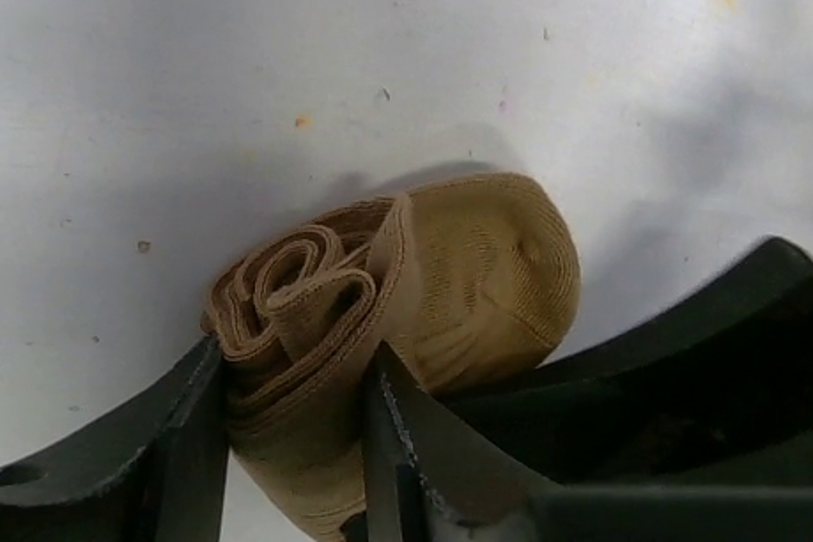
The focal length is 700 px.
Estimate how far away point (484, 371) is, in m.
0.19
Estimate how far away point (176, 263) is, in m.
0.15
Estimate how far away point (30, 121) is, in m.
0.13
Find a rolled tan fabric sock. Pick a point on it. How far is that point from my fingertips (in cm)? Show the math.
Where the fingertips would meet: at (299, 351), depth ≈ 14.9 cm
Rolled tan fabric sock: at (445, 291), depth ≈ 17.7 cm
Forward = object depth - fingertip depth = 17.7 - 14.9 = 2.8 cm
Right of the fingertips ≈ 3.6 cm
Down from the fingertips ≈ -1.2 cm
Distance = sqrt(forward^2 + right^2 + down^2) = sqrt(2.8^2 + 3.6^2 + (-1.2)^2) = 4.7 cm
